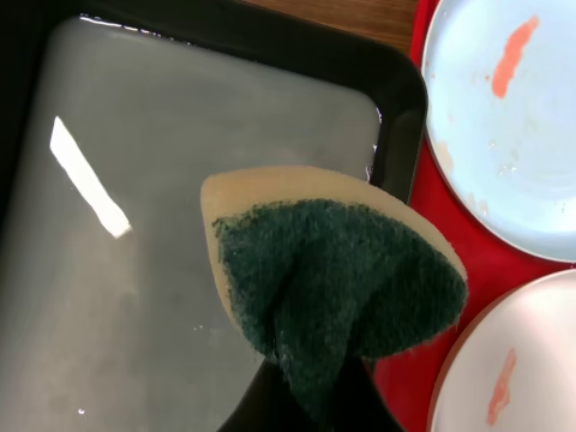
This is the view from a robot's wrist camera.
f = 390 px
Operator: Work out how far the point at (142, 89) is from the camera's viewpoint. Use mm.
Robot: 198 millimetres
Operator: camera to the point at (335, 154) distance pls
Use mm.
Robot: 208 millimetres
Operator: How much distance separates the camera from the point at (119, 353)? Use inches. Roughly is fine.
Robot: 8 inches
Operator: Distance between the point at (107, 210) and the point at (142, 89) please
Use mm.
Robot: 62 millimetres
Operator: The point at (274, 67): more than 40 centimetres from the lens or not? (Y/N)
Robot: N
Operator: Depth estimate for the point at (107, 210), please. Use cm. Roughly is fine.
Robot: 20 centimetres
